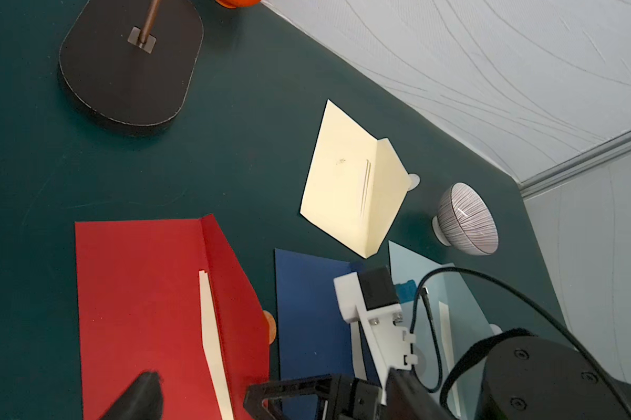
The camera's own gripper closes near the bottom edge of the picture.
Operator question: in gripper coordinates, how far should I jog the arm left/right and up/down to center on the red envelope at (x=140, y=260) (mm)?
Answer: 116 mm to the left and 96 mm down
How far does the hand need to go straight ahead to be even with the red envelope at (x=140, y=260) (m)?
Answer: 0.182 m
